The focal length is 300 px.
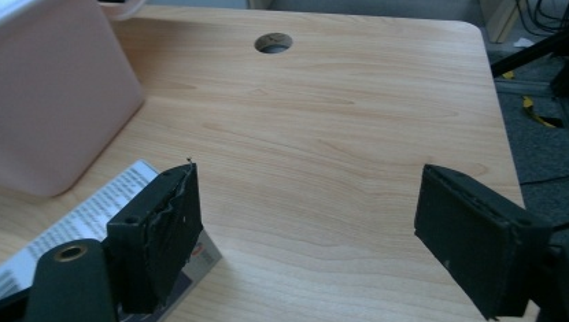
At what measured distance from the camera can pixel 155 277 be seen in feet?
0.214

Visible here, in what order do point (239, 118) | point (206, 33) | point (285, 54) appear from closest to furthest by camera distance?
point (239, 118) → point (285, 54) → point (206, 33)

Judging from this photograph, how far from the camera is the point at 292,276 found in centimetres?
20.1

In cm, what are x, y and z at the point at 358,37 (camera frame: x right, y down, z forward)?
(9.3, -15.6, 37.5)

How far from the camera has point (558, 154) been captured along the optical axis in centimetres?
100.3

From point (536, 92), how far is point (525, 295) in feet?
4.864

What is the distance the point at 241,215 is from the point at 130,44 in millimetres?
321

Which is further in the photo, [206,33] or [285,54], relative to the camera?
[206,33]

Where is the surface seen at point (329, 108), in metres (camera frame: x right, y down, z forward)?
(0.045, -0.052, 0.299)

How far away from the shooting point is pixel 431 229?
0.088 meters

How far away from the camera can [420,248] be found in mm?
206

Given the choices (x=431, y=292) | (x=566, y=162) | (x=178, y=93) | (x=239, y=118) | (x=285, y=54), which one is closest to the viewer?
(x=431, y=292)

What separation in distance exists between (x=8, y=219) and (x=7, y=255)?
35mm

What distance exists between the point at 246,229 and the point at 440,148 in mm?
179

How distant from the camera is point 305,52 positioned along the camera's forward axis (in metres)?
0.363

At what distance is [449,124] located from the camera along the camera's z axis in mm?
275

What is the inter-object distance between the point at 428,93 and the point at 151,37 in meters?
0.366

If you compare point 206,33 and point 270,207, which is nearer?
point 270,207

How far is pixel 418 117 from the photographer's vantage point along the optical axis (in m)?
0.283

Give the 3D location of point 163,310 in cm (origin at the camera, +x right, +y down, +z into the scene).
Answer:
(-7.6, 9.4, 18.5)

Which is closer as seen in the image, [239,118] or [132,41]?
[239,118]

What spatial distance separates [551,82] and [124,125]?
1498mm

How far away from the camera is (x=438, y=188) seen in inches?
3.27
